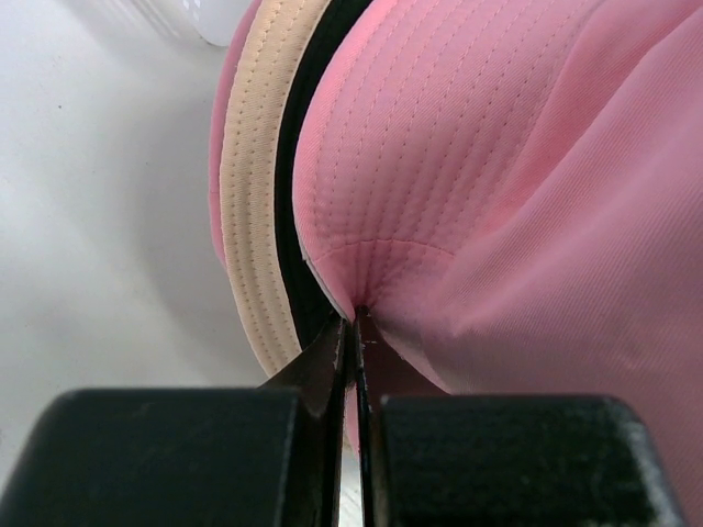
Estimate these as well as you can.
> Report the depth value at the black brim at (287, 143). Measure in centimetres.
13.5 centimetres.
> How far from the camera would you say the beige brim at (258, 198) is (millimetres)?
137 millimetres.
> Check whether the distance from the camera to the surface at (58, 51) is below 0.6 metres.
Yes.
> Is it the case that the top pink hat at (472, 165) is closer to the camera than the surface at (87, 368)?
Yes.
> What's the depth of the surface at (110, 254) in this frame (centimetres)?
23.1 centimetres.
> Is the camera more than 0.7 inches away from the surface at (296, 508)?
Yes.
